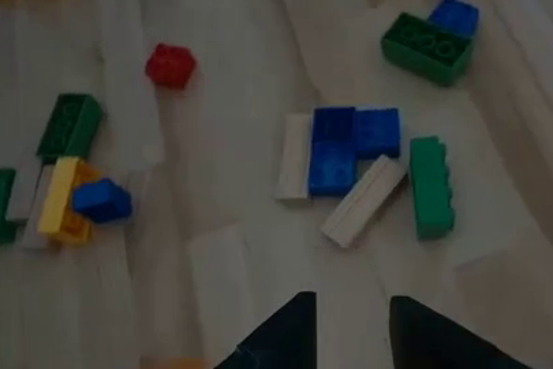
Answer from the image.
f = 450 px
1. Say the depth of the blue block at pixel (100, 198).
About 339 mm
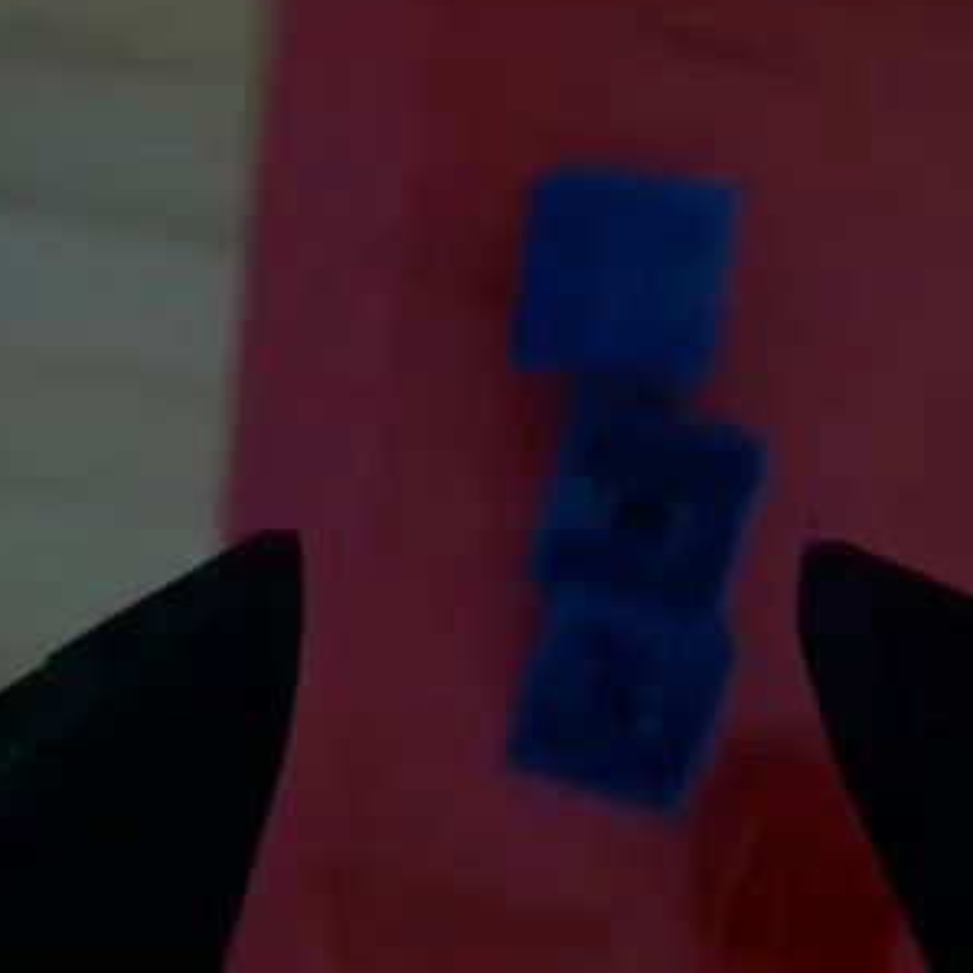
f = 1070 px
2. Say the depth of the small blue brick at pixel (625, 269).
About 167 mm
